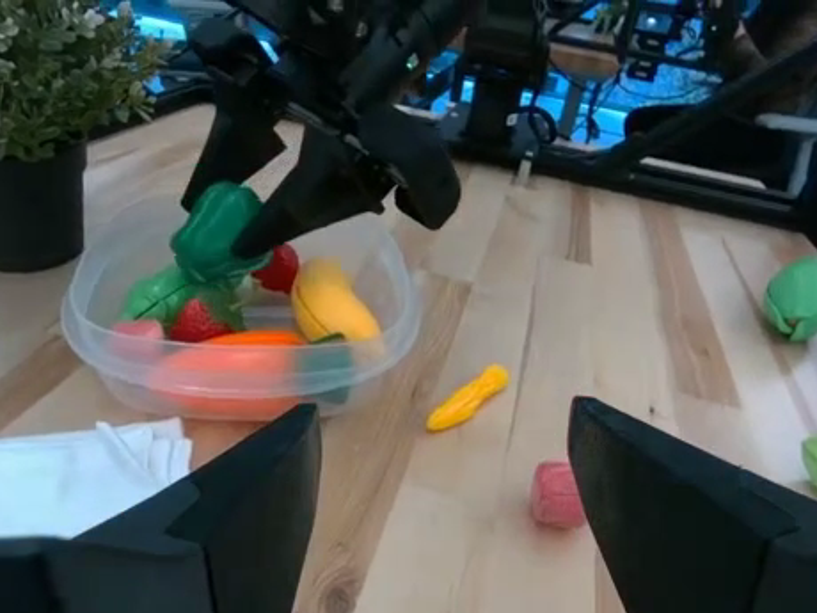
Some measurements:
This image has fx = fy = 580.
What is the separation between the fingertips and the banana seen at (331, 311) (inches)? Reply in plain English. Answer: The banana seen at (331, 311) lies roughly 8.3 inches from the fingertips.
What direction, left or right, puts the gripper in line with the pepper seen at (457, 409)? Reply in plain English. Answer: Horizontally, the pepper seen at (457, 409) is offset from the gripper to the right.
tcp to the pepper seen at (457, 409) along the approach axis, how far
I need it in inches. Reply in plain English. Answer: Ignoring sideways offset, the pepper seen at (457, 409) is ahead of the fingertips along the approach axis by 6.8 inches.
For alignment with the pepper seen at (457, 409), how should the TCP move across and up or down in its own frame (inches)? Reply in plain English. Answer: In the tool frame, pointing the fingers straight at the pepper seen at (457, 409) calls for a shift of 1.0 inches right and 3.5 inches down.
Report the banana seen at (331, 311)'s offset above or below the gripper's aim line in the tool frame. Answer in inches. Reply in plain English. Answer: The TCP, moving up or down in the tool frame to center on the banana seen at (331, 311), needs to go 1.8 inches down.
